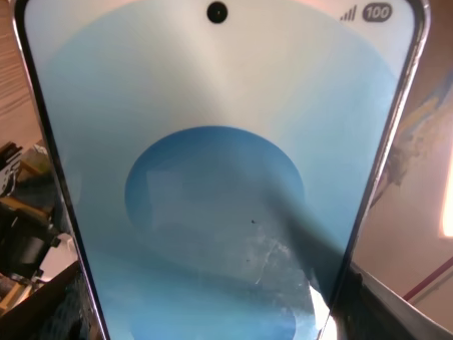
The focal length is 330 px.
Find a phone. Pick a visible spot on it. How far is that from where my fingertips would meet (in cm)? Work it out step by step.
Where the fingertips would meet: pixel (211, 275), depth ≈ 9.5 cm
Phone: pixel (219, 85), depth ≈ 6.1 cm
Forward = object depth - fingertip depth = 6.1 - 9.5 = -3.4 cm
Right of the fingertips ≈ 0.2 cm
Down from the fingertips ≈ -4.8 cm
Distance = sqrt(forward^2 + right^2 + down^2) = sqrt((-3.4)^2 + 0.2^2 + (-4.8)^2) = 5.9 cm
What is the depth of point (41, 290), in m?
0.071
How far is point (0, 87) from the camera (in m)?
0.448
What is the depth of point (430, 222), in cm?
214.4
